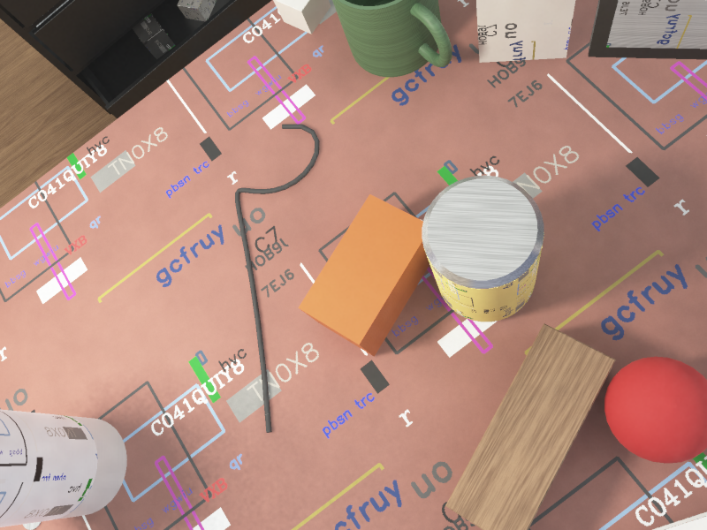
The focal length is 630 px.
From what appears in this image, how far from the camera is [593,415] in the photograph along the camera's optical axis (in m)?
0.445

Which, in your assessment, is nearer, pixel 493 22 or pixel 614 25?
pixel 614 25

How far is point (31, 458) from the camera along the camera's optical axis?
0.408 meters

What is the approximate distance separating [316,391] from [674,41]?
336 mm

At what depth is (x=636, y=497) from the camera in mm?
425

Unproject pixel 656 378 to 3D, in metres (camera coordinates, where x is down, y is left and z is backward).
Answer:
(0.069, -0.185, -0.386)

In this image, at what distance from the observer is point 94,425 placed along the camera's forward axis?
498mm

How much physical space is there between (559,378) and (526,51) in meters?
0.272

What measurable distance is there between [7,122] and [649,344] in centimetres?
185.1

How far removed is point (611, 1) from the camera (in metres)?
0.337

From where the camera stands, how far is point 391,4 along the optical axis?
47.1 cm

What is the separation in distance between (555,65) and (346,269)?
252 mm

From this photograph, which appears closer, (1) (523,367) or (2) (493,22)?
(1) (523,367)

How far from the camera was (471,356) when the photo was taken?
0.475 m

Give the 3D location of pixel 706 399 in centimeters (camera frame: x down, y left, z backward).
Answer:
(8.1, -21.1, -37.9)

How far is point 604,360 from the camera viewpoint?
1.357ft

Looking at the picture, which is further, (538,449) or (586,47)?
(586,47)

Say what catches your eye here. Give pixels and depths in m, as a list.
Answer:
- block (530, 433): 0.411 m
- can (484, 246): 0.383 m
